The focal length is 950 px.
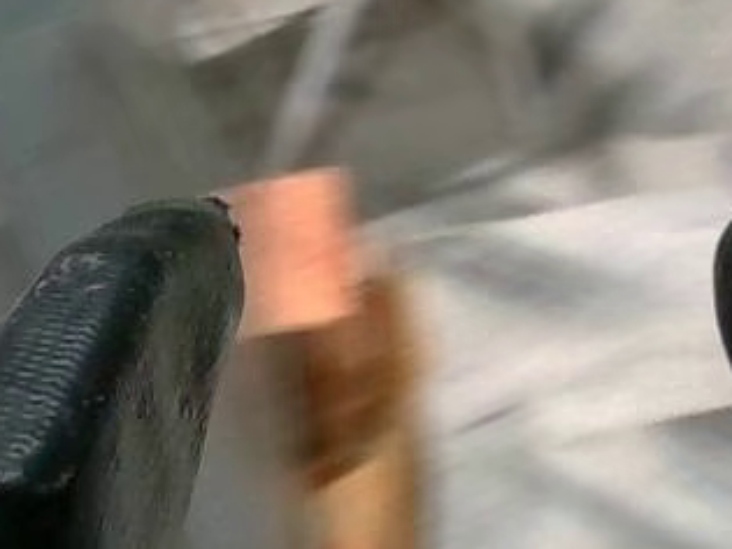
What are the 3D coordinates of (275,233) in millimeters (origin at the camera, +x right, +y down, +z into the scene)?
(-84, -39, 890)

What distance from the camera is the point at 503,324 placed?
1.011m

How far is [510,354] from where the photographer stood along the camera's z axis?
3.234 feet

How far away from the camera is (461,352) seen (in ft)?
3.264

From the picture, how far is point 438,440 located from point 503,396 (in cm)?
8.1

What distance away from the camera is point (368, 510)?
88.0 cm

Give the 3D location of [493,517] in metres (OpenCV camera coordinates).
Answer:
(0.117, 0.220, 0.882)

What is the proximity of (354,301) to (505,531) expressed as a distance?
25.2 centimetres

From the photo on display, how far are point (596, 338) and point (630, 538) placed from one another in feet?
0.696

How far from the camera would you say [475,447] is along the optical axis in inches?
36.45

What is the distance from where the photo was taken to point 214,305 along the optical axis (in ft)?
0.307

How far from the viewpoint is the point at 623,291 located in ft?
3.342

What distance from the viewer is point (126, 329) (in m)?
0.071

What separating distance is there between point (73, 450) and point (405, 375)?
0.874 metres

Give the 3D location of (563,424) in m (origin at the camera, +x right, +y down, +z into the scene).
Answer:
(0.192, 0.145, 0.929)

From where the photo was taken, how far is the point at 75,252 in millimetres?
79

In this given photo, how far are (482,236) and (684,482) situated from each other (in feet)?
1.174
